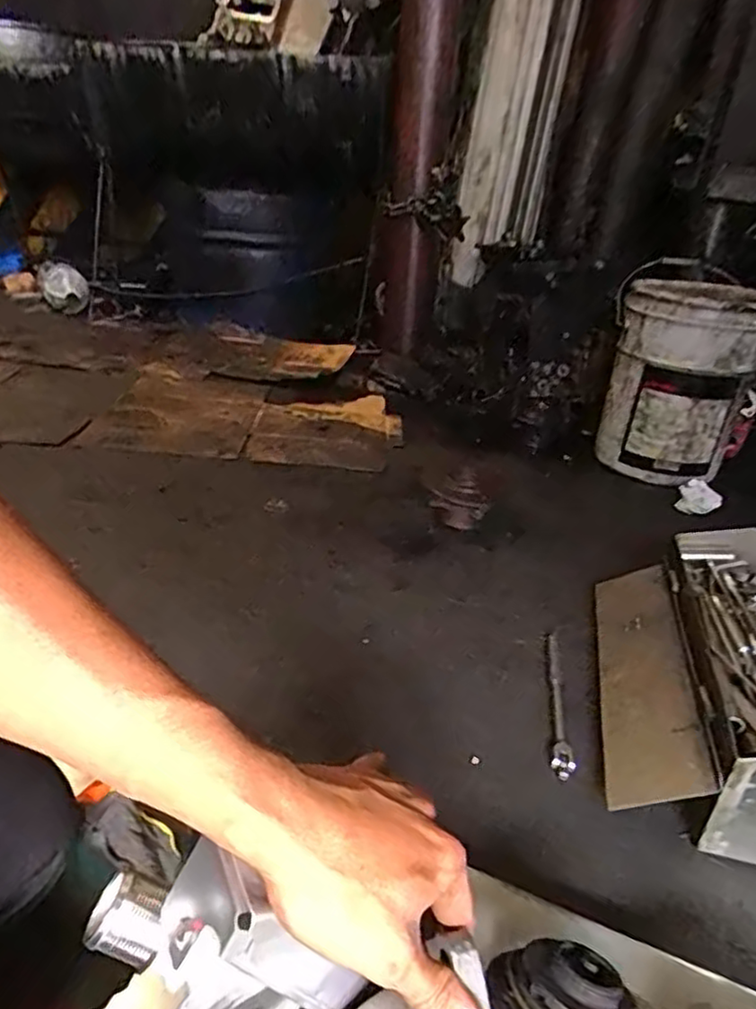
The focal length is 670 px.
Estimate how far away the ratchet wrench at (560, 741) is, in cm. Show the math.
Edges: (545, 639), (566, 781)
Real size across the line of sight ≈ 17.4 cm
Apparent size = sqrt((566 - 545)^2 + (781 - 639)^2) = 144 px
Distance = focal length * real size / apparent size = 670 * 17.4 / 144 = 81.0 cm
